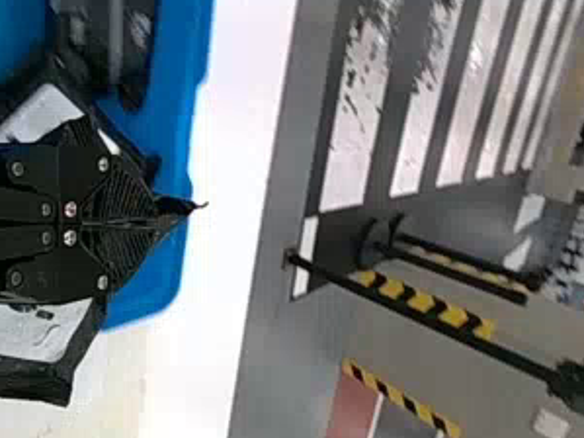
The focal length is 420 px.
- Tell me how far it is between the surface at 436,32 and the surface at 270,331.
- 191 centimetres
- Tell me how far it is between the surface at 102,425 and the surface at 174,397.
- 10 centimetres
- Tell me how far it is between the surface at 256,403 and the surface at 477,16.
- 278 centimetres
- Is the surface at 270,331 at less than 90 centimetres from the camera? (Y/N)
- N
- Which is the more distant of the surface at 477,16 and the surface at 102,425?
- the surface at 477,16
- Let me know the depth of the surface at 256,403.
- 215 centimetres
